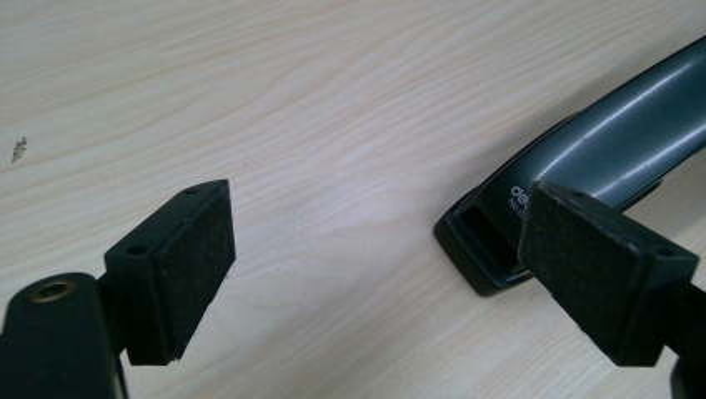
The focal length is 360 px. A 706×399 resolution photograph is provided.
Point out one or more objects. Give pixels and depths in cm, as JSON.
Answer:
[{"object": "stapler", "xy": [583, 157], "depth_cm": 14.9}]

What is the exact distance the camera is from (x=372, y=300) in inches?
6.82

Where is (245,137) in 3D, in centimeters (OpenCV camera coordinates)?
(-6.2, -3.6, 20.9)

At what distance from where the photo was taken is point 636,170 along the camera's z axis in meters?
0.146

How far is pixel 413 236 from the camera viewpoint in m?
0.190

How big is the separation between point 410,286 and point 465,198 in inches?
2.03

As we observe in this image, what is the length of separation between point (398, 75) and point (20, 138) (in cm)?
22.3

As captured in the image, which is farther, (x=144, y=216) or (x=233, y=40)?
(x=233, y=40)

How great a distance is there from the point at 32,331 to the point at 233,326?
112 millimetres

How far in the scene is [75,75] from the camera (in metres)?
0.219

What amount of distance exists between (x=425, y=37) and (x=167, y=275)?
0.819ft

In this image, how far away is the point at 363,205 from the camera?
196 mm

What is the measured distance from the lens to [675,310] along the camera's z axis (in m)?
0.067

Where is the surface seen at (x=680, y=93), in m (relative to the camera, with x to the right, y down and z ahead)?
(0.139, -0.045, 0.153)

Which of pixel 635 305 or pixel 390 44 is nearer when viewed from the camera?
pixel 635 305

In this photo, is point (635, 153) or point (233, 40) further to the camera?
point (233, 40)

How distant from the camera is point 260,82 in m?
0.229

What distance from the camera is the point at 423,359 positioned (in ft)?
0.534
